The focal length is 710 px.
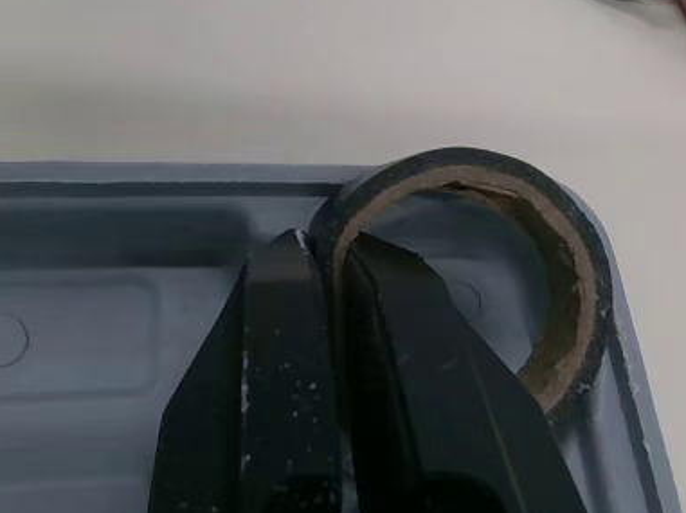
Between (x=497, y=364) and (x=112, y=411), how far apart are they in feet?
0.196

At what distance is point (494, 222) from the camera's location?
11.3 centimetres

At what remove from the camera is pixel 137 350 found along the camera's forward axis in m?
0.106

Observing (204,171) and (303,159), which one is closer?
(204,171)

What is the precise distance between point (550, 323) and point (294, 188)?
0.042m

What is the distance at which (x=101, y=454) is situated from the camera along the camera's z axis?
0.101m

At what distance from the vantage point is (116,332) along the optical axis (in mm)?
106

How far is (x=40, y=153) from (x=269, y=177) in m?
0.044

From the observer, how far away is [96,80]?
12.4 centimetres

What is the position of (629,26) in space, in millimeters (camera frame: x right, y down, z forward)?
(65, -53, 162)

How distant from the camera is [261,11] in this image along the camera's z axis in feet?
0.453

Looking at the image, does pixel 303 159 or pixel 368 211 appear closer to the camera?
pixel 368 211

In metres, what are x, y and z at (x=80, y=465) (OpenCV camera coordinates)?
(-0.038, 0.030, 0.100)

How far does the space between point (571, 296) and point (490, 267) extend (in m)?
0.024

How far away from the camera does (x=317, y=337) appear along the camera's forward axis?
0.070 m

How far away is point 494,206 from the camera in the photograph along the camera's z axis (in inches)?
4.04
